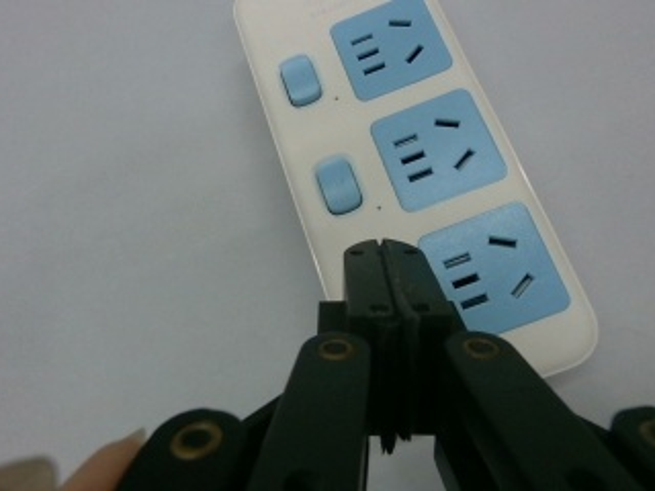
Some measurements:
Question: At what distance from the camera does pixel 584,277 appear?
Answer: About 0.149 meters

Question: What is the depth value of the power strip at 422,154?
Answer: About 0.141 meters

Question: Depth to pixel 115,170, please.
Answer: About 0.197 meters

